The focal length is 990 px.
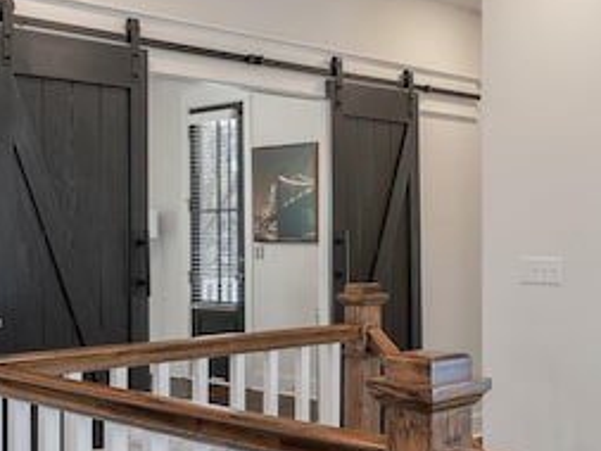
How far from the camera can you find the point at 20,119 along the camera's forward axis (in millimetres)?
4018

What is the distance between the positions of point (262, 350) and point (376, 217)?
226cm

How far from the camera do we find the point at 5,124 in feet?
13.1

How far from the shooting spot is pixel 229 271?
7.56m

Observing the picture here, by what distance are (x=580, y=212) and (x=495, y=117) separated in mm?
577

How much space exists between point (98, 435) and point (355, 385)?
1420 millimetres

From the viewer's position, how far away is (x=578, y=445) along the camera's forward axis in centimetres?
372

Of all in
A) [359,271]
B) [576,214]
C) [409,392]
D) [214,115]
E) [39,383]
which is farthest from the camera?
[214,115]

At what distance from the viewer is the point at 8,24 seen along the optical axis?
3997 mm

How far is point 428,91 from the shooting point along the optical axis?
5501mm

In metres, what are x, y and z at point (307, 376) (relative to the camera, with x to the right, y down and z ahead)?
(0.03, 0.47, 3.13)

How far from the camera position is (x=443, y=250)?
5.56m

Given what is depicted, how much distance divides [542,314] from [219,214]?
414 cm

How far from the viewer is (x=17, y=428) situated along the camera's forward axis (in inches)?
84.4

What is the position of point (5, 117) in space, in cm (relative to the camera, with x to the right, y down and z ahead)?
(-109, -40, 398)

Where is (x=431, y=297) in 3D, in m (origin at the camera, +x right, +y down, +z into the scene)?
(0.73, 0.40, 5.49)

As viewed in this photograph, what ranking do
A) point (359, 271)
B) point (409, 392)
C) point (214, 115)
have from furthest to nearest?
point (214, 115) > point (359, 271) > point (409, 392)

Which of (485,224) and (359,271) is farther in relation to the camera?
(359,271)

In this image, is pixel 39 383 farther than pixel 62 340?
No

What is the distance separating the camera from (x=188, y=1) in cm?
458

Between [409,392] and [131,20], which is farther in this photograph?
[131,20]

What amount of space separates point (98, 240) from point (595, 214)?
2.00 metres

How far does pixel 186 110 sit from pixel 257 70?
327cm
